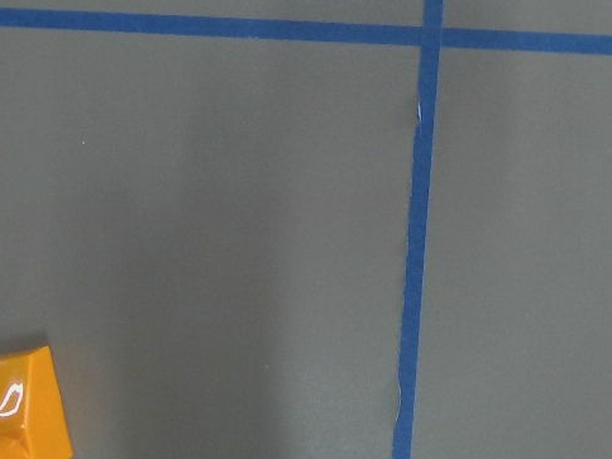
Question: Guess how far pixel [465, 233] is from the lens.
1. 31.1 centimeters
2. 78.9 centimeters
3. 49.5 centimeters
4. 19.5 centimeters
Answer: 1

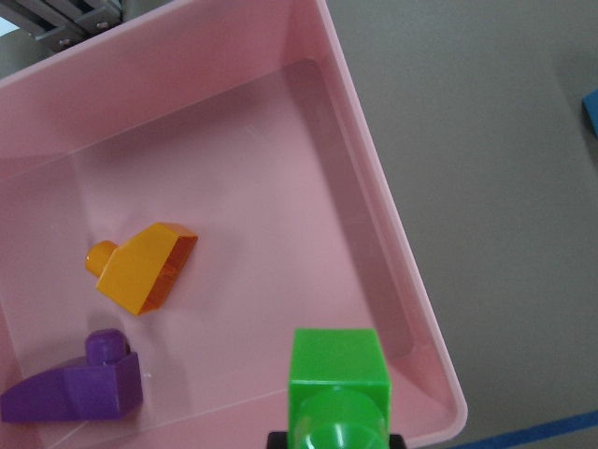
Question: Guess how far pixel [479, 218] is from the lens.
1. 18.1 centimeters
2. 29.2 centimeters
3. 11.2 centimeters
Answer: 2

